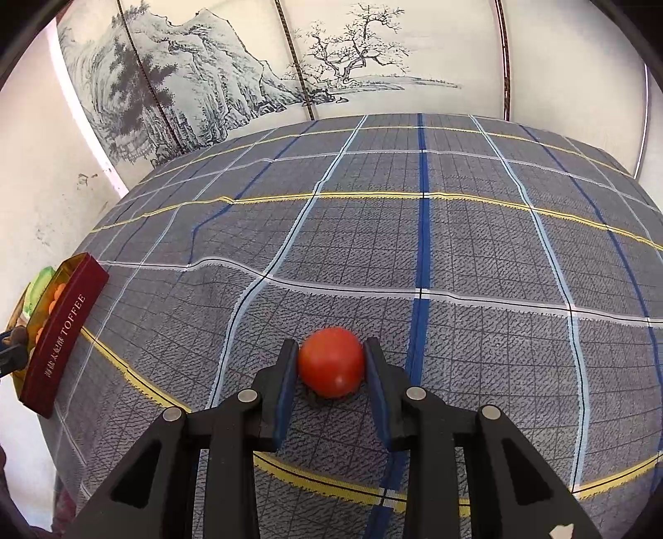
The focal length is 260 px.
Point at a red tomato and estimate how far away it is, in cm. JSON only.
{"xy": [332, 362], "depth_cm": 10.3}
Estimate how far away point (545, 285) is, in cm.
12.3
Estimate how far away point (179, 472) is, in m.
0.04
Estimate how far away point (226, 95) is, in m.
0.54
